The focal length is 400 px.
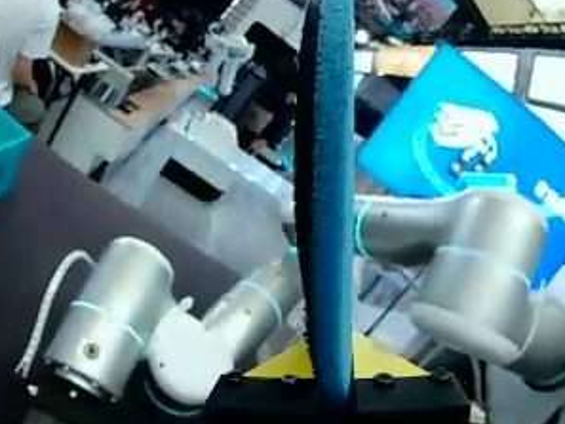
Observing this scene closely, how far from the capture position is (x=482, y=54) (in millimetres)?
3865

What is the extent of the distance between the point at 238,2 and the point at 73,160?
432.1cm

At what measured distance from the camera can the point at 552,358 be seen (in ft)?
1.40

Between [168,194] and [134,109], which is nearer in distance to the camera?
[134,109]

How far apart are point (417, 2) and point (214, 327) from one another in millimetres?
6150

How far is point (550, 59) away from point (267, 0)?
4.25 meters

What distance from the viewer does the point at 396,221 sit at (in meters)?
0.49

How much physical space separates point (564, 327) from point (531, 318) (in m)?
0.09

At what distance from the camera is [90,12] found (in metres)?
1.68

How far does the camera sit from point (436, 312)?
0.39 meters

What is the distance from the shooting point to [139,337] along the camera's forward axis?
41.5cm

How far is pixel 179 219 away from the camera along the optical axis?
3.11m

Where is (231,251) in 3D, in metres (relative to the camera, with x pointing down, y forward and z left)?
(0.325, 3.249, 0.419)

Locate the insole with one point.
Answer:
(333, 173)

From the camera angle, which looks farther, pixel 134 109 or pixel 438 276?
pixel 134 109

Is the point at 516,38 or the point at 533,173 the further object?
the point at 516,38

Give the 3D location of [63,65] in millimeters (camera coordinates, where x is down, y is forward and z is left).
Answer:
(-688, 1695, 1112)

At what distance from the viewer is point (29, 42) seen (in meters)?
1.30
